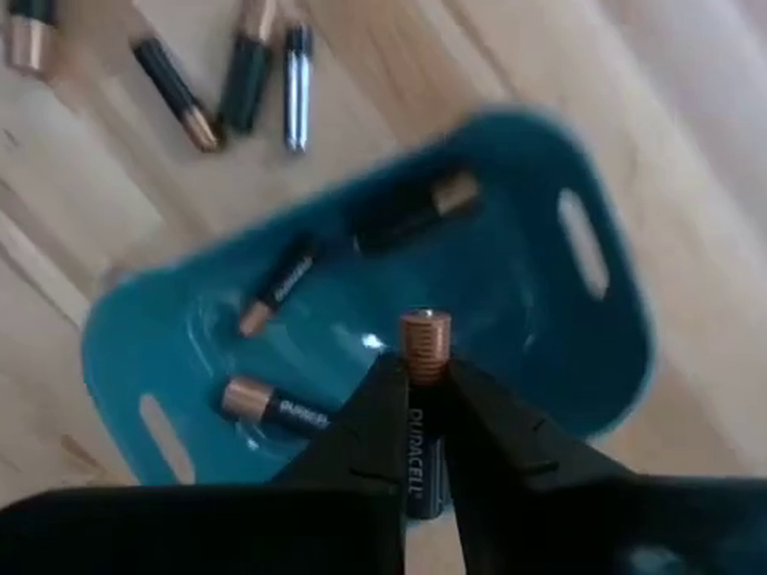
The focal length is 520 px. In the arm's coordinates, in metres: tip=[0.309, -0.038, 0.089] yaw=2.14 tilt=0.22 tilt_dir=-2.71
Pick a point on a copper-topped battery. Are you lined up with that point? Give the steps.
Copper-topped battery: pixel (422, 371)
Going straight down, the gripper lands at: (396, 302)
Gap right in the picture: about -0.002 m
Gap up in the picture: about 0.005 m, ignoring height (the point only appears below the landing spot because of the viewpoint)
Picture right, in the arm's axes = (cos(yaw), sin(yaw)) = (cos(2.14), sin(2.14)) = (-0.539, 0.842)
Picture up, in the arm's axes = (-sin(yaw), cos(yaw)) = (-0.842, -0.539)
Move = gap right * picture right + gap up * picture up = -0.002 * (-0.539, 0.842) + 0.005 * (-0.842, -0.539) = (-0.003, -0.004) m
New position = tip + move = (0.309, -0.038) + (-0.003, -0.004) = (0.306, -0.042) m
Distance to move = sqrt((-0.003)^2 + (-0.004)^2) = 0.005 m
Lined up (within 0.02 m)? 0.005 < 0.02, so yes
